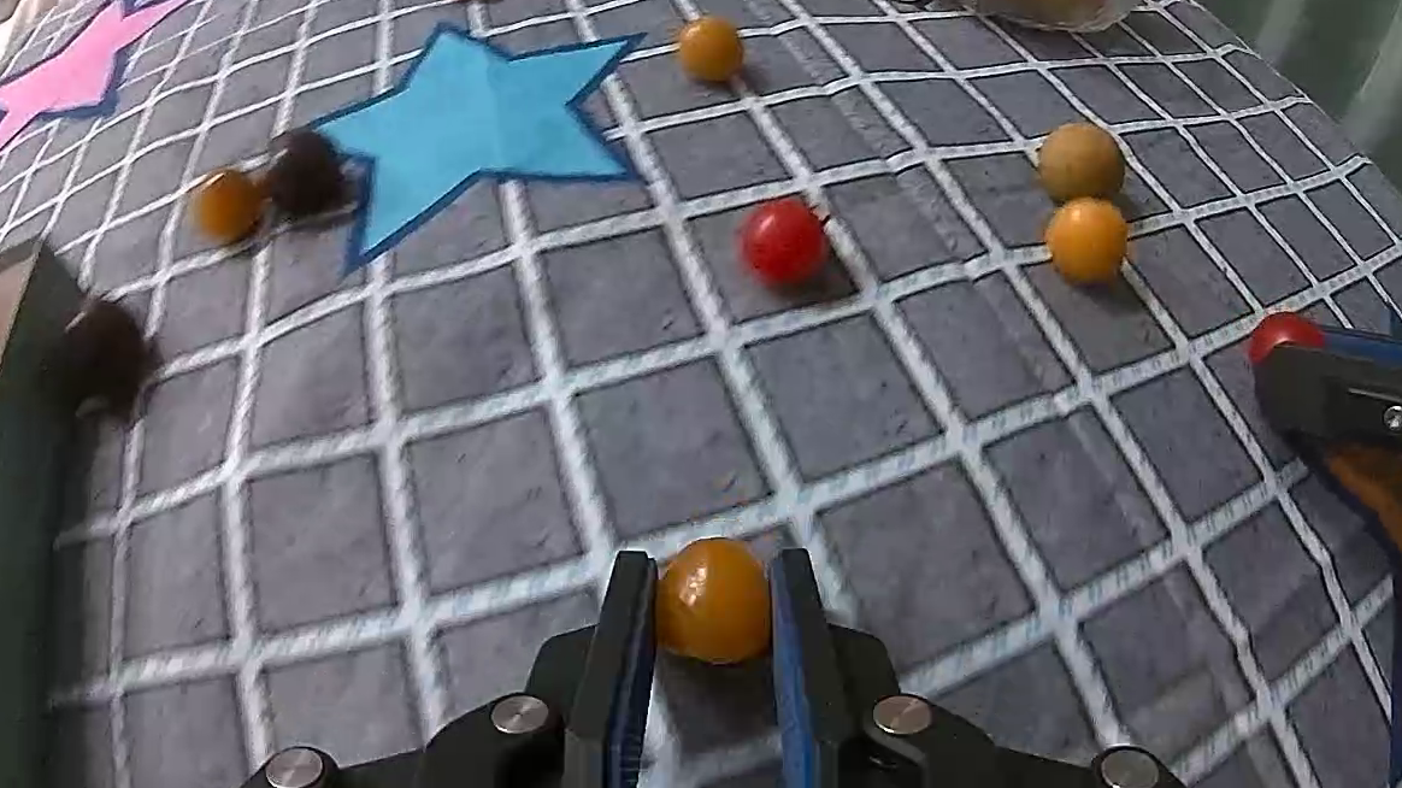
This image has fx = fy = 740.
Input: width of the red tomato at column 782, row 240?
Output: 20 millimeters
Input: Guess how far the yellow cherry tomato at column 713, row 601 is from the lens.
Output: 111 millimeters
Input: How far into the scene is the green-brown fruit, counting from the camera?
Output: 183 millimeters
